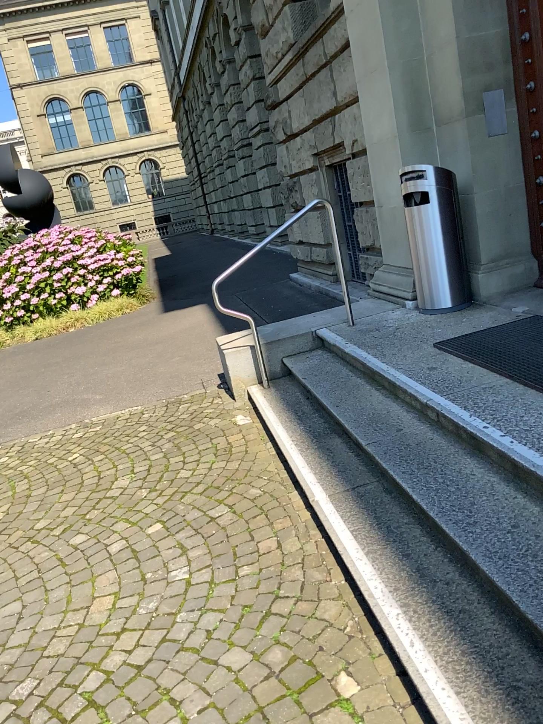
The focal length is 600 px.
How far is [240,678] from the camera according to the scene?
199 cm

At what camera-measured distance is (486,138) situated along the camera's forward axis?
418cm

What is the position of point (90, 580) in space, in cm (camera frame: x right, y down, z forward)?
(-81, 102, 273)

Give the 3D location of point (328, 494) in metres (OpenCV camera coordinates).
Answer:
(0.27, 0.65, 2.80)

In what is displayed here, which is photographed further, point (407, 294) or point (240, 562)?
point (407, 294)

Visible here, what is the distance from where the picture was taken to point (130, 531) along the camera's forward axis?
3076 millimetres

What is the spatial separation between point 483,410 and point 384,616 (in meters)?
1.03

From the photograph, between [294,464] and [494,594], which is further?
[294,464]

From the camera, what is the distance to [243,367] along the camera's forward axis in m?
4.73

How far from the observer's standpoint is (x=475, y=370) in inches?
120

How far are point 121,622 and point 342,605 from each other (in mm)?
887

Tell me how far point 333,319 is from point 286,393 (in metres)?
0.99

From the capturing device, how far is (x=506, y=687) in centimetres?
161

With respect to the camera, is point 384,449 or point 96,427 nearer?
point 384,449

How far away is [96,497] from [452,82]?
3.63m

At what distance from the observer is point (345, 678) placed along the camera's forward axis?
188 cm

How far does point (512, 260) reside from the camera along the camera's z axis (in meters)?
4.33

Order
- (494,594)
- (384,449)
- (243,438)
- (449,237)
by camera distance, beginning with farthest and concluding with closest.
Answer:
(449,237)
(243,438)
(384,449)
(494,594)

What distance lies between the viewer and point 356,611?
84.1 inches

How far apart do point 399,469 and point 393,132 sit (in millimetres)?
2965

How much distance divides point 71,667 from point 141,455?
1.90 meters

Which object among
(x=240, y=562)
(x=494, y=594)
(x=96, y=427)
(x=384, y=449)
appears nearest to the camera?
(x=494, y=594)

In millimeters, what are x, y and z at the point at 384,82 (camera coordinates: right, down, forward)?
(862, -2049, 4527)
